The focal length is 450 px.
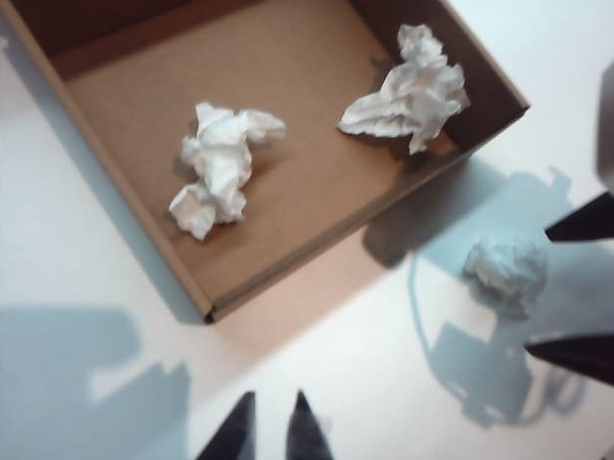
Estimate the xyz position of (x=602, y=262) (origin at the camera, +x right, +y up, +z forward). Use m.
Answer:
(0.200, -0.022, 0.300)

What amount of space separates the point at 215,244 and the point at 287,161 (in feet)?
0.22

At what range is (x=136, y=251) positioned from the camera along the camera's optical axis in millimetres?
247

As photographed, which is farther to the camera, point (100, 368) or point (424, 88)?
point (424, 88)

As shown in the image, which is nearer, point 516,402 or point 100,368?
point 100,368

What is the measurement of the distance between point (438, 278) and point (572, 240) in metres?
0.08

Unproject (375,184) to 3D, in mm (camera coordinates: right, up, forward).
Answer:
(43, 28, 282)

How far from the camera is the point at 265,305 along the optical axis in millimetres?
252

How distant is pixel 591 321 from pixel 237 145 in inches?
9.81

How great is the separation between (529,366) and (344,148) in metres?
0.17

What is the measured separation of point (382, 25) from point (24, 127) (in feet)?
0.74

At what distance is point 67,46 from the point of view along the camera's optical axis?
26.5 cm

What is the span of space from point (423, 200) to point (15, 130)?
23.9 cm

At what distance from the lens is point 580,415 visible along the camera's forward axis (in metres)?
0.27

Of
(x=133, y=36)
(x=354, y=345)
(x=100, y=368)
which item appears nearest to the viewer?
(x=100, y=368)

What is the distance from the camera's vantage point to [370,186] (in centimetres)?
28.0

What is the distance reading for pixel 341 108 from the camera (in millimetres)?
291

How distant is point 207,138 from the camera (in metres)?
0.23

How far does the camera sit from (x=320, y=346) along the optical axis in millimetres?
252

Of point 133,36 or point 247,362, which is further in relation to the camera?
point 133,36

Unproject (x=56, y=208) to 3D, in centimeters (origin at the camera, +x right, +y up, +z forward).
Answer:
(-13.3, 1.1, 24.5)

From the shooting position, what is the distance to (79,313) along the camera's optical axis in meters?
0.23

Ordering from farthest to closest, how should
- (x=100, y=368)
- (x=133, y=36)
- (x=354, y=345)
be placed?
1. (x=133, y=36)
2. (x=354, y=345)
3. (x=100, y=368)
